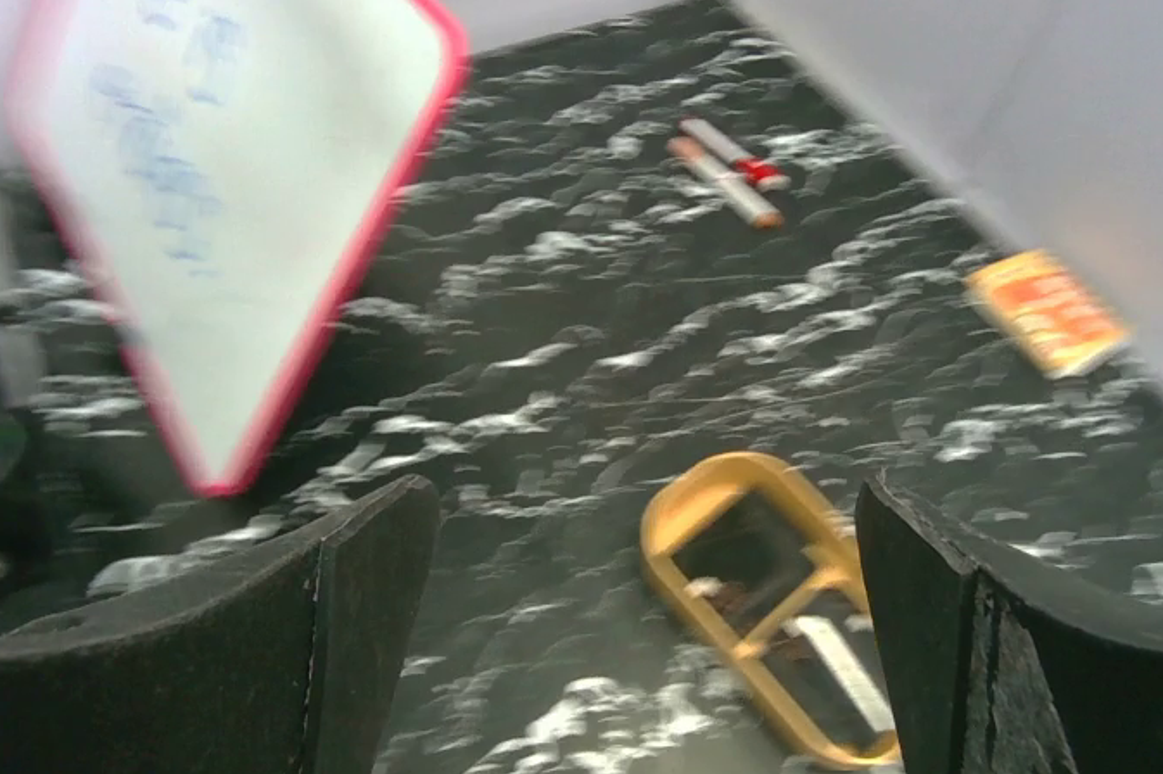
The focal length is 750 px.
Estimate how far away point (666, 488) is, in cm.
49.7
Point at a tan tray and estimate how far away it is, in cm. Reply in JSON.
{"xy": [738, 474], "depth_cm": 48.0}
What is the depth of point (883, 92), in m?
0.736
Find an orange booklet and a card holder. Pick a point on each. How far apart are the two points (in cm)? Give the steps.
Orange booklet: pixel (1039, 303), depth ≈ 61.9 cm
Card holder: pixel (749, 551), depth ≈ 46.2 cm
Difference across the image ≈ 30.9 cm
Depth difference = 61.9 − 46.2 = 15.7 cm
Distance = √(difference across the image² + depth difference²) = √(30.9² + 15.7²) = 34.7 cm
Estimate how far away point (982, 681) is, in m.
0.089
